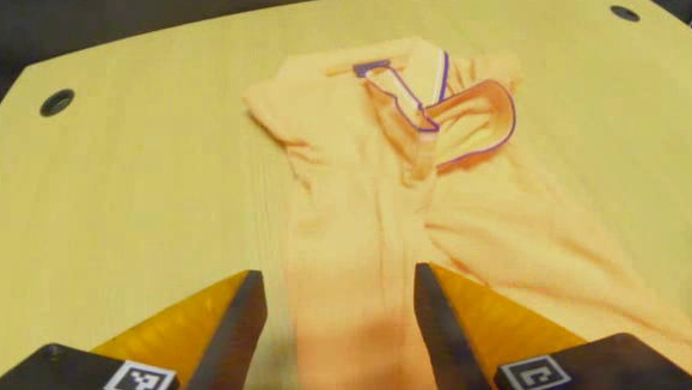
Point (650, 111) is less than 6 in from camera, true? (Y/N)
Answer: N
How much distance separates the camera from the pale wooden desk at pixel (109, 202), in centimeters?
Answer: 30.6 cm
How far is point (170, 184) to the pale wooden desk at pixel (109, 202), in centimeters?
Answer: 6.5 cm
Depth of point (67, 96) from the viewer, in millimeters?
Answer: 420 mm
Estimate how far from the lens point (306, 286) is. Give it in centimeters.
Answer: 24.4 cm
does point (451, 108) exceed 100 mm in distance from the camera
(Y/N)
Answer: Y
